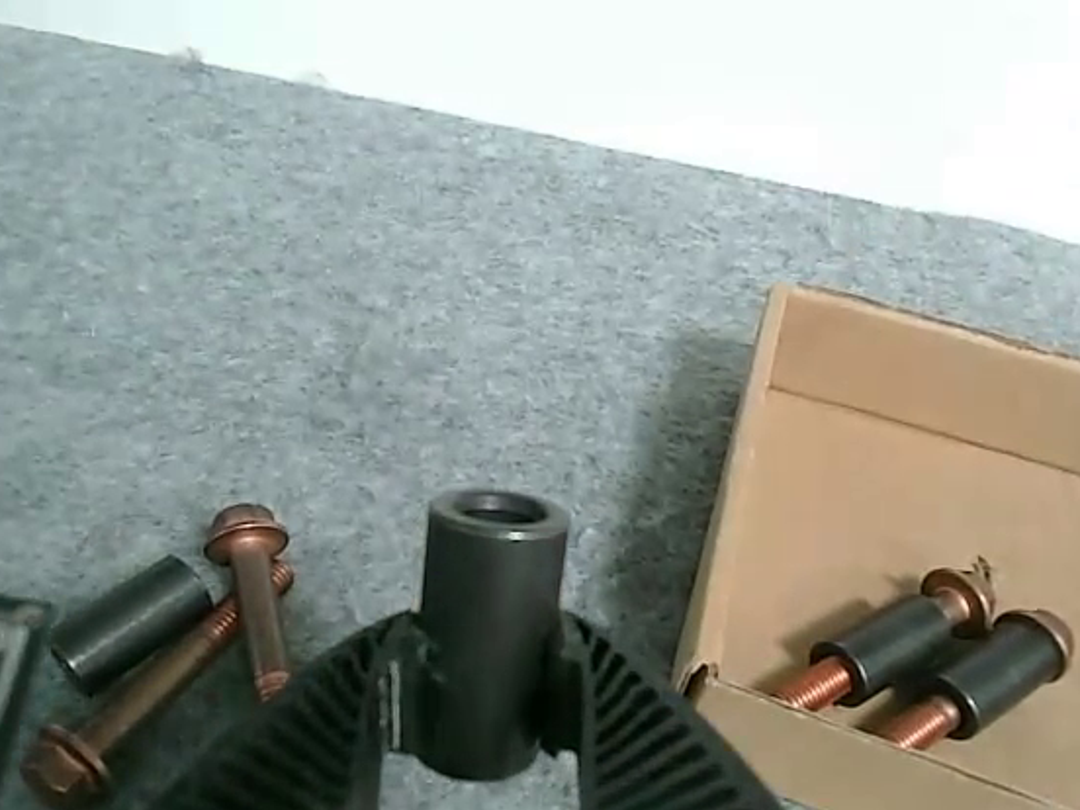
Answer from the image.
Q1. The sleeve less wide than 3.2 cm? (Y/N)
A1. Y

Q2. Do you think the sleeve or the box is closer to the camera?
A2. the sleeve

Q3. What's the length of the vector from the box at x=936, y=374 to the sleeve at x=490, y=627? Use centimeters.
A3. 22.1 cm

